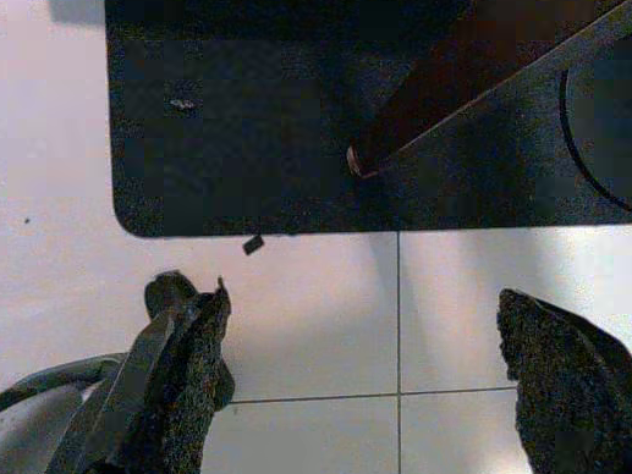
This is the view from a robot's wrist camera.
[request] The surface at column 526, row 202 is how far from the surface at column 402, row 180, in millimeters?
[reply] Approximately 190 mm.
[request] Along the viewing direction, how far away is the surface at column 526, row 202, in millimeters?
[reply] Approximately 728 mm.
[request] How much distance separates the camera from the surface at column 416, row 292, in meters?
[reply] Approximately 0.717 m.
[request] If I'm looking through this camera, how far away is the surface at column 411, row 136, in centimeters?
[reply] Approximately 41.2 cm.
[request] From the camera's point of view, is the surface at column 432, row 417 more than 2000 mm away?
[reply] No.
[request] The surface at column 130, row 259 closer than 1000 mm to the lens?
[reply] Yes.
